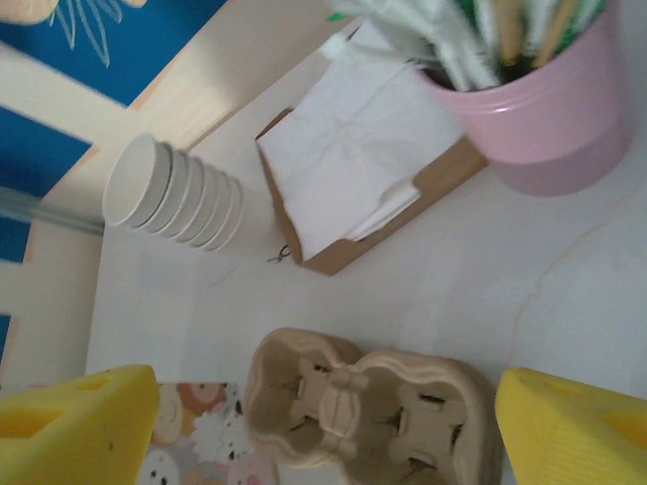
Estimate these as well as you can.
<question>In this picture, the moulded cardboard cup carrier at (x=369, y=399) is left of the gripper or right?</question>
<answer>right</answer>
<question>How far ahead of the fingertips, in the direction they point, is the moulded cardboard cup carrier at (x=369, y=399), in millimetres?</question>
<answer>142</answer>
<question>Report the moulded cardboard cup carrier at (x=369, y=399)'s offset above or below the gripper's aim line in the gripper frame. (Unit: millimetres) Use signs: + is up.</question>
<answer>-165</answer>
